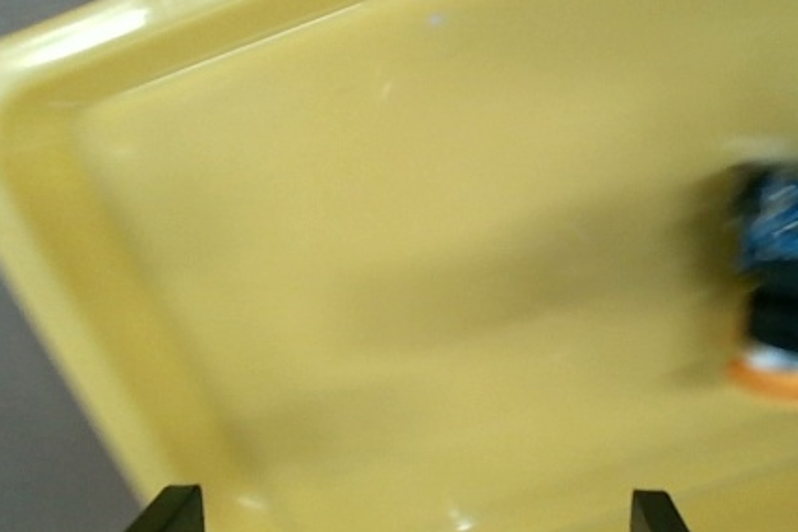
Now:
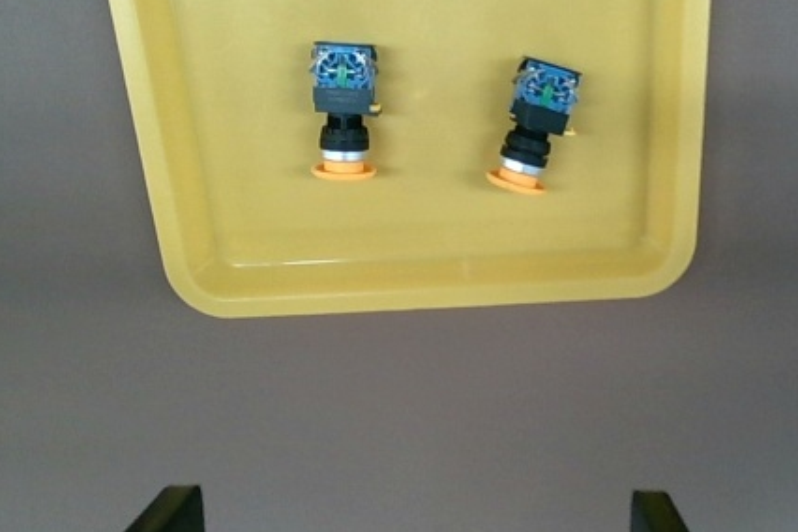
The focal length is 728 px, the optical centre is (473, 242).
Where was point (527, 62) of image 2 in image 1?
[762, 182]
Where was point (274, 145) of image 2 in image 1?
[355, 413]
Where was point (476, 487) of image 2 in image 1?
out of view
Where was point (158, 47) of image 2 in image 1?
[127, 331]
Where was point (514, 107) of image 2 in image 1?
[752, 262]
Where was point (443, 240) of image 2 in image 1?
[662, 478]
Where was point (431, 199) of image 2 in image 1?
[629, 424]
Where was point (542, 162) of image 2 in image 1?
out of view
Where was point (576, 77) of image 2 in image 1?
out of view
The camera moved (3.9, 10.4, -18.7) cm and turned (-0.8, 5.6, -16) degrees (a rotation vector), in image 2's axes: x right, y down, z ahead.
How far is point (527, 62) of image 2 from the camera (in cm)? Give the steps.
Match in image 1: (762, 182)
Lens distortion: small
With the camera's turn undone = (762, 182) rotated by (0.8, -5.6, 16) degrees = (690, 244)
Shift in y = 244 - 62 = 182 px
Pixels from centre = 244 - 242 = 2 px
Depth = (focal length · move down - pixels from centre · move ahead) / shift = (728 · 10.4 - 2 · (-18.7)) / 182 = (7571.2 - (-37.4)) / 182 = 7608.6 / 182 = 41.8 cm
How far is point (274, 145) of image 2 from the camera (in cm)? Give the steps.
Match in image 1: (355, 413)
Lens distortion: small
With the camera's turn undone = (355, 413) rotated by (0.8, -5.6, 16) degrees = (239, 356)
Shift in y = 356 - 145 = 211 px
Pixels from centre = 356 - 242 = 114 px
Depth = (focal length · move down - pixels from centre · move ahead) / shift = (728 · 10.4 - 114 · (-18.7)) / 211 = (7571.2 - (-2131.8)) / 211 = 9703 / 211 = 46.0 cm
